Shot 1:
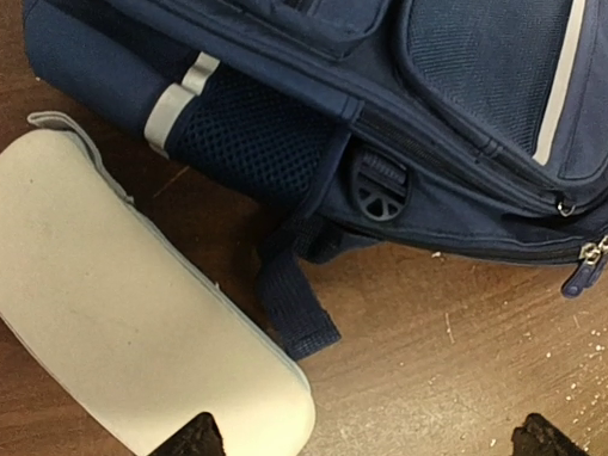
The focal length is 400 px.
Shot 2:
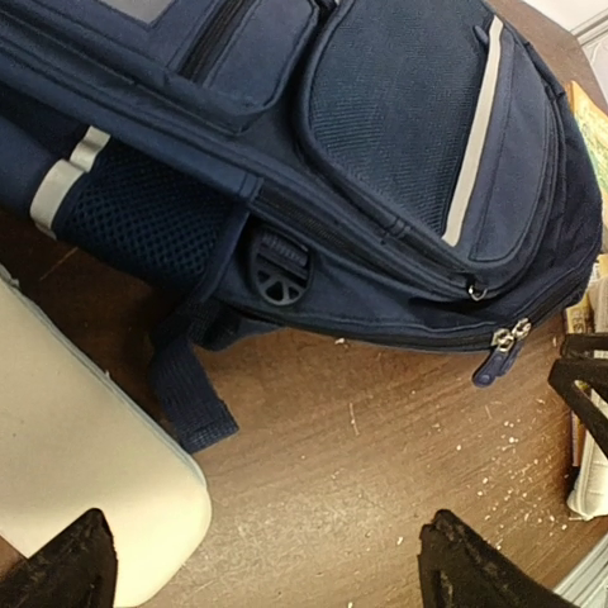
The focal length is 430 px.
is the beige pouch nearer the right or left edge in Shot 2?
left

